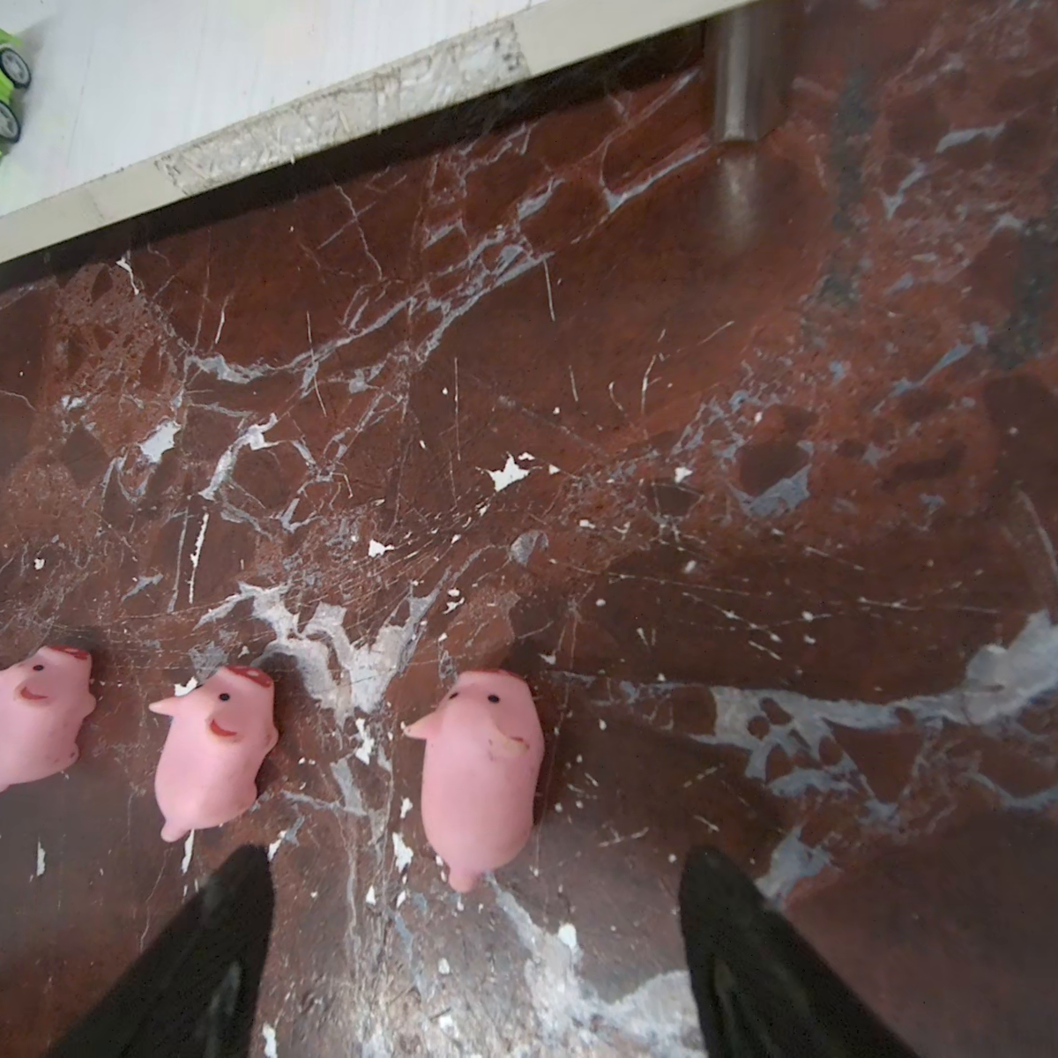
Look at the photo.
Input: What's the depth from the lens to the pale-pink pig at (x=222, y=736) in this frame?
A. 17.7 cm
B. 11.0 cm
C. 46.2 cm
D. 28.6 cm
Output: A
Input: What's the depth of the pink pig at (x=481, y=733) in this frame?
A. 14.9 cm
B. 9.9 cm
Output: A
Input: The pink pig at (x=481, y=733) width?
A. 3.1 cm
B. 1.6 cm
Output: A
